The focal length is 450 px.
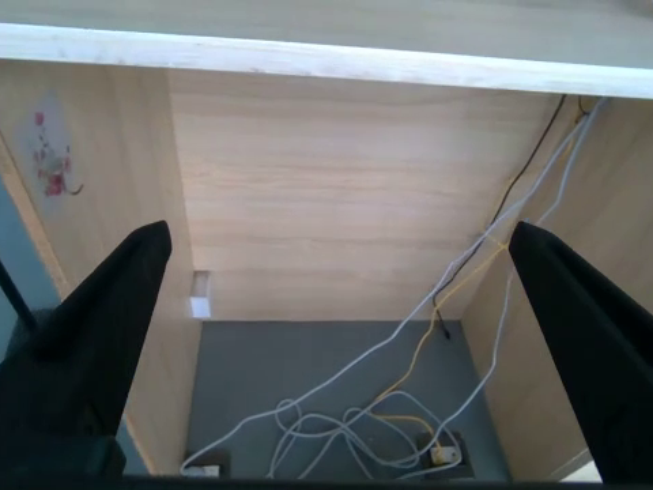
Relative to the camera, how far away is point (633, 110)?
716 millimetres

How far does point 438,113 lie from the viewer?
80.0cm

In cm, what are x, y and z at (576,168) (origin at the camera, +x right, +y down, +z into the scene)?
(44.3, -13.6, 82.9)

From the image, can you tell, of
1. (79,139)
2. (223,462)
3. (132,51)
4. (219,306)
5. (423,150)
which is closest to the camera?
(132,51)

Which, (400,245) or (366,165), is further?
(400,245)

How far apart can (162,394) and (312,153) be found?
49.6 cm

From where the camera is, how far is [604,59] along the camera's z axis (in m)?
0.286

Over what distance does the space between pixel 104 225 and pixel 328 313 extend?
0.788m

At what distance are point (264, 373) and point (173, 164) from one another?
567 mm

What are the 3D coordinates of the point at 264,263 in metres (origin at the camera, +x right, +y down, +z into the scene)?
(-0.147, 0.046, 1.024)

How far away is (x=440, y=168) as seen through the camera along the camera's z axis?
0.886 meters

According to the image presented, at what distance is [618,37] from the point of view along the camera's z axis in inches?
12.00

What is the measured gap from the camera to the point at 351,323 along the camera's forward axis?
3.941 feet

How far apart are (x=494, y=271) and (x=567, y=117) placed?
397 mm

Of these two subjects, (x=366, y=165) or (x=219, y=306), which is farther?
(x=219, y=306)

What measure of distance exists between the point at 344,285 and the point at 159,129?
1.951ft

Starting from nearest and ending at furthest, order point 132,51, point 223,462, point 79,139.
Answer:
point 132,51, point 79,139, point 223,462

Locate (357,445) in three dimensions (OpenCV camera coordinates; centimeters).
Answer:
(6.4, 45.5, 101.0)

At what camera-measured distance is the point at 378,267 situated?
1073 mm

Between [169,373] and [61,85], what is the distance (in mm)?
569

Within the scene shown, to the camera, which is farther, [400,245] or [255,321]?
[255,321]

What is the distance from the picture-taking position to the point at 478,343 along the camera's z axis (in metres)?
1.156

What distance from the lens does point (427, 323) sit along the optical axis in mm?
1225
